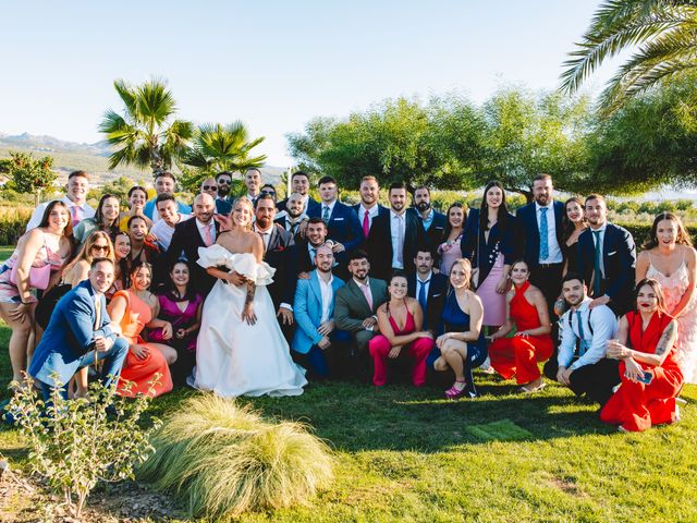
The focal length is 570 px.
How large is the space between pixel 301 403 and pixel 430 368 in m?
1.55

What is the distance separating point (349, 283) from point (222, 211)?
260 centimetres

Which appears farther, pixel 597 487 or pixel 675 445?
pixel 675 445

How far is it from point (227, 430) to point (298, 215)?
13.3ft

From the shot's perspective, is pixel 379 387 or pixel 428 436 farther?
pixel 379 387

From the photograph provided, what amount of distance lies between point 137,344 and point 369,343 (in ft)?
8.21

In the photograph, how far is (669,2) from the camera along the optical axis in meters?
9.55

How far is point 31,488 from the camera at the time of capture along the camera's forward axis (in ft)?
12.2

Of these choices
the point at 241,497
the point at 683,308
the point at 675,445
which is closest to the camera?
the point at 241,497

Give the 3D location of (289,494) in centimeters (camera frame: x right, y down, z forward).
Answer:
(-39, 152, 371)

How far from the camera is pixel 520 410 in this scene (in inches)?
221

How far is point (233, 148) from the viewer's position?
17828mm

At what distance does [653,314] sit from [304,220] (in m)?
4.15

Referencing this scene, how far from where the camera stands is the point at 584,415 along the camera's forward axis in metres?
5.45

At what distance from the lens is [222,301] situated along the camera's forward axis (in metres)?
6.38

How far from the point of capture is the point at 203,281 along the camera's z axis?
6.72 metres

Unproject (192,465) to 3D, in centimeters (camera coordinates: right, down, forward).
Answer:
(-103, 134, 372)

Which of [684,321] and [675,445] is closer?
[675,445]

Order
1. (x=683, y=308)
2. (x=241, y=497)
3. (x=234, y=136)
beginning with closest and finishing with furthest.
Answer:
1. (x=241, y=497)
2. (x=683, y=308)
3. (x=234, y=136)

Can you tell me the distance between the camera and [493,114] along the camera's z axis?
22.9 meters

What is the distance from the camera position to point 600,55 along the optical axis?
10484mm

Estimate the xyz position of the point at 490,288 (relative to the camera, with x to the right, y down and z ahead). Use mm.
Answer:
(1740, 327, 6926)

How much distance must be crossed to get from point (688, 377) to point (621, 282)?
1.21 m
